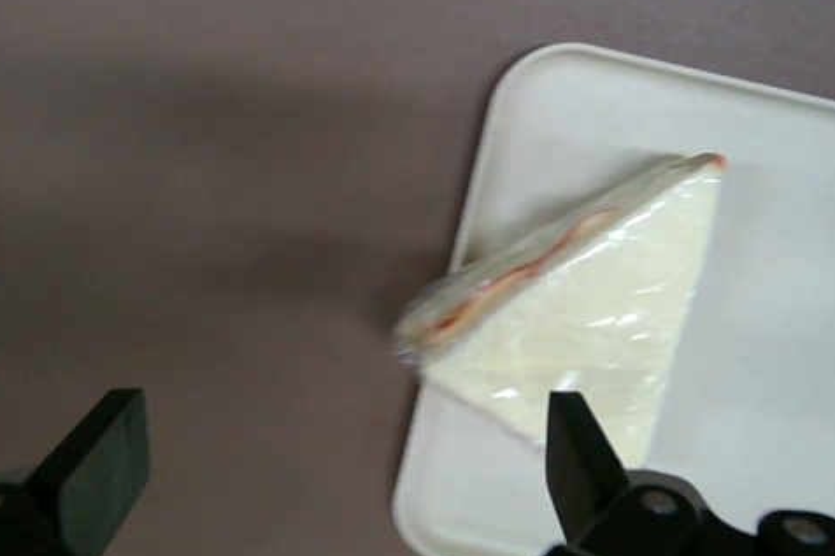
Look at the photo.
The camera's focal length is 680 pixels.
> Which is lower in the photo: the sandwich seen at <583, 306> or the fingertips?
the fingertips
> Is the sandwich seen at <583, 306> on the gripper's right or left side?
right
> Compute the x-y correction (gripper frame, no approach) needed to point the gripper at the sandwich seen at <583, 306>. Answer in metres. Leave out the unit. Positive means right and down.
[0.092, 0.024]
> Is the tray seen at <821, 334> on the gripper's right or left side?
right
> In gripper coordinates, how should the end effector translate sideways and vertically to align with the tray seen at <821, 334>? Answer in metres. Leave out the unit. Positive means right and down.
[0.211, 0.045]
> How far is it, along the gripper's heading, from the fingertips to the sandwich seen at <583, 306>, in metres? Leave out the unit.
0.132
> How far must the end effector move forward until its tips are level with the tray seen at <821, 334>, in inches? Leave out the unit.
5.9
